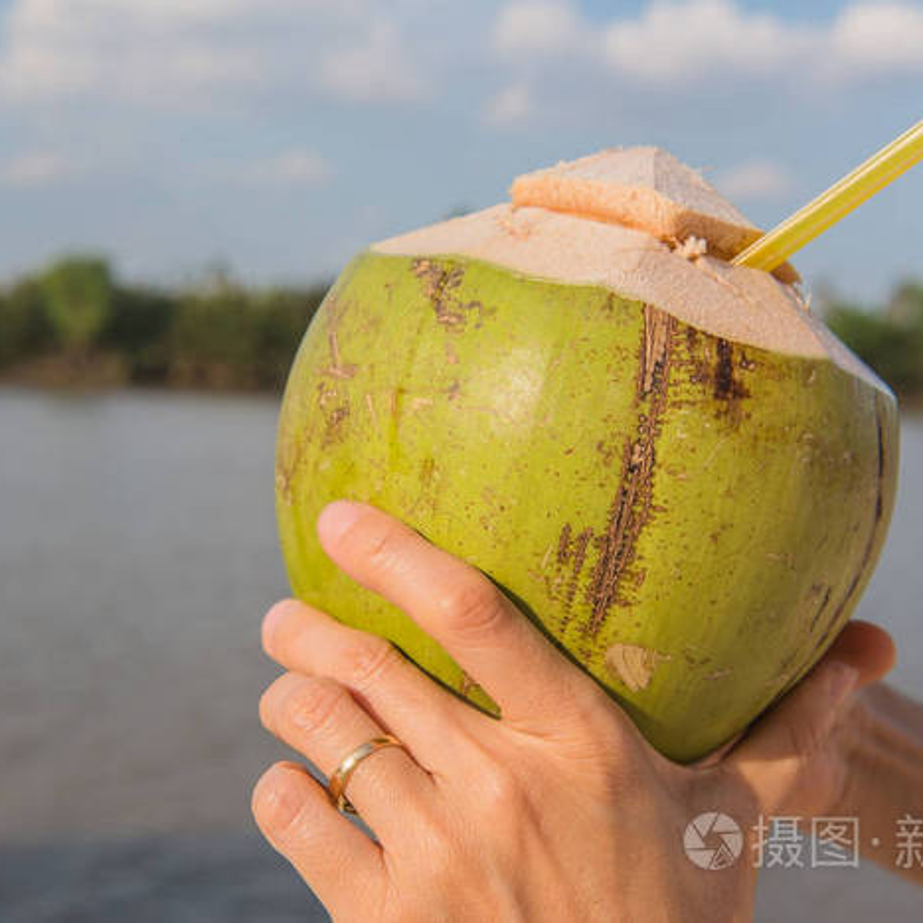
Input: What distance separates the cut top of coconut at pixel 643,200 from the green coconut at pixel 601,439 in centimetres? Just the number.
Output: 6.6
Input: What depth does the camera see the yellow drinking straw at pixel 860,184 at in centimetres? Just the number.
Output: 38.4
Input: Camera-to-cut top of coconut at pixel 643,200 range in centimetres? Just the number.
Output: 39.2
Input: How far from the camera would you say the green coconut at pixel 601,439 is in centimetres? Just the number.
Output: 36.7
Input: Pixel 461,289 is how far from the camera in centimetres? Just the number.
Output: 38.5
Input: Let me check the distance from pixel 461,289 to the yellow drinking straw at pixel 860,184. Give it in centimetres. Just the number.
Output: 10.0
Input: what is distance of pixel 797,483 to the camera
Give it in centimetres. Just the number.
Output: 37.5
Input: So how far away from us is pixel 431,580 in this picture in centimetres? Just the number.
Output: 36.2
